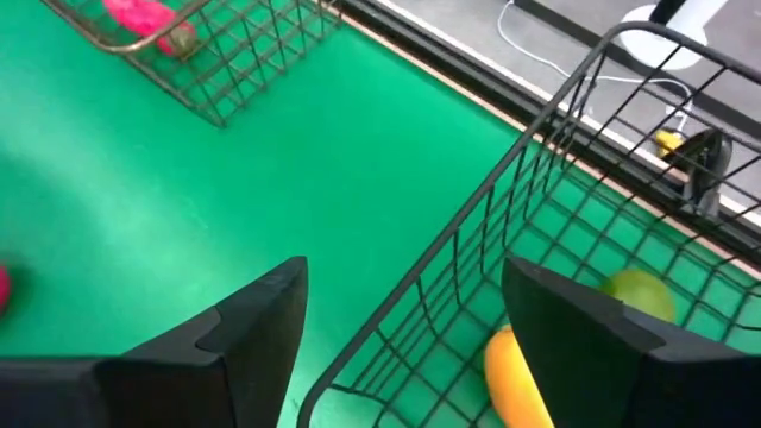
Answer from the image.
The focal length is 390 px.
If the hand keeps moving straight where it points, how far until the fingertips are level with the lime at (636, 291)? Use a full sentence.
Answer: Projected onto the approach axis, the distance from the fingertips to the lime at (636, 291) comes to 10.6 centimetres.
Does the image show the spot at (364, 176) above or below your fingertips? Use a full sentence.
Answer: In the image, the spot at (364, 176) is above the fingertips.
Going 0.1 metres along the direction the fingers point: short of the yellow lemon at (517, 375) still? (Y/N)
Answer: N
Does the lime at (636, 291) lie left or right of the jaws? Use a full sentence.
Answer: With the gripper as reference, the lime at (636, 291) sits to the right.
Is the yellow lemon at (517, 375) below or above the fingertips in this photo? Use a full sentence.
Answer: In the photo, the yellow lemon at (517, 375) is below the fingertips.
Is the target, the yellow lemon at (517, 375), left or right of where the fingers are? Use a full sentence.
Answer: To grasp the yellow lemon at (517, 375), the jaws have to slide right.
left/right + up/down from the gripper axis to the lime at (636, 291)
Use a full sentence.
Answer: The sideways and vertical offset from the gripper's axis to the lime at (636, 291) is 14.5 centimetres to the right and 7.1 centimetres down.
